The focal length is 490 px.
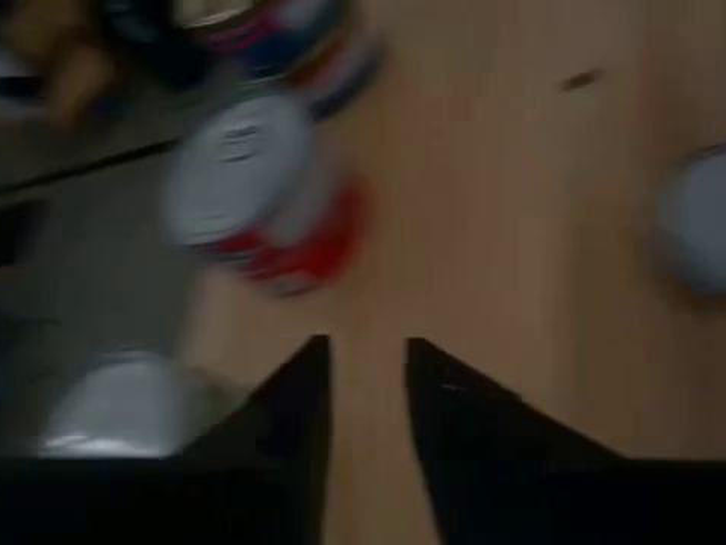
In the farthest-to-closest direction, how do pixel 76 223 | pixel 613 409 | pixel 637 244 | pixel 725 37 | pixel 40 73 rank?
1. pixel 40 73
2. pixel 76 223
3. pixel 725 37
4. pixel 637 244
5. pixel 613 409

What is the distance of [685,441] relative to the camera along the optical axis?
10.76 inches

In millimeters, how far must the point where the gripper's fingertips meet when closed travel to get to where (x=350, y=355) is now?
114

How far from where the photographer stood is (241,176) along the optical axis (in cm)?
21.2

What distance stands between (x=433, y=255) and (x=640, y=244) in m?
0.178

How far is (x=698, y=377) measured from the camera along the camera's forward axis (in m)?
0.283

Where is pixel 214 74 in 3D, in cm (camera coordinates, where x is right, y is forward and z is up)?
(-67.0, 215.7, 88.6)

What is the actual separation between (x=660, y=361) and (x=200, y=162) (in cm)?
27.8

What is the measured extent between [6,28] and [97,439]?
291.2 centimetres

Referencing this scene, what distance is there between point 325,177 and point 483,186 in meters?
0.071

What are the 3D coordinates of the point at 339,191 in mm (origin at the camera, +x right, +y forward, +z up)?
(-11, 229, 38)

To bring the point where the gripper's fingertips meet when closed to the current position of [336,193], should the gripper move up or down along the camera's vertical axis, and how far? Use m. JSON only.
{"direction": "up", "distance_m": 0.057}

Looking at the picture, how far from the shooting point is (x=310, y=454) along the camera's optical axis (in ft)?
0.256

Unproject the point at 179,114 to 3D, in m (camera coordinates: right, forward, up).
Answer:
(-0.835, 2.170, 0.717)

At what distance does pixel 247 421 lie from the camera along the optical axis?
0.065 metres

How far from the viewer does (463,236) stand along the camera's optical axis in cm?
22.0

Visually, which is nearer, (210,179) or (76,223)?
(210,179)

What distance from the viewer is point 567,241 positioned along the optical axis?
0.347 m

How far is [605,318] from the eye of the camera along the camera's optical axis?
317 mm

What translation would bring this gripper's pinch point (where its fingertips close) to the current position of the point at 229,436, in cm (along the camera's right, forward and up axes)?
(-2.0, -4.9, -0.1)

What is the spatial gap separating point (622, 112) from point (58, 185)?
274.5cm

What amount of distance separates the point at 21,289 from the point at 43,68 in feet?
3.751

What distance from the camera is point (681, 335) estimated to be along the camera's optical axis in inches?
11.60

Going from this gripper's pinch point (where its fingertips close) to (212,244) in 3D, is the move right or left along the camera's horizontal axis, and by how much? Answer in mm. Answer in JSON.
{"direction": "left", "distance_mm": 68}

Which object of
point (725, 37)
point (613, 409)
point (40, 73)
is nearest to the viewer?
point (613, 409)

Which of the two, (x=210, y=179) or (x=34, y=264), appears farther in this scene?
(x=34, y=264)

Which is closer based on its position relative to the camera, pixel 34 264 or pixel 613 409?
pixel 613 409
